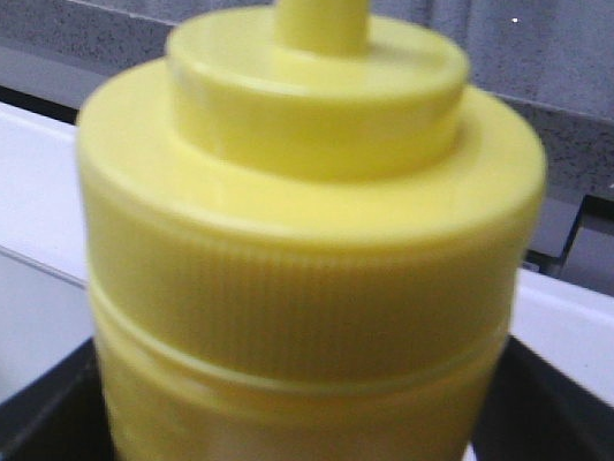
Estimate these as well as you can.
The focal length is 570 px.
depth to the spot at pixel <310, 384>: 6.6 cm
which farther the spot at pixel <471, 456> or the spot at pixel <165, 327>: the spot at pixel <471, 456>
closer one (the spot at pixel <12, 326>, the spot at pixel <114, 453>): the spot at pixel <114, 453>
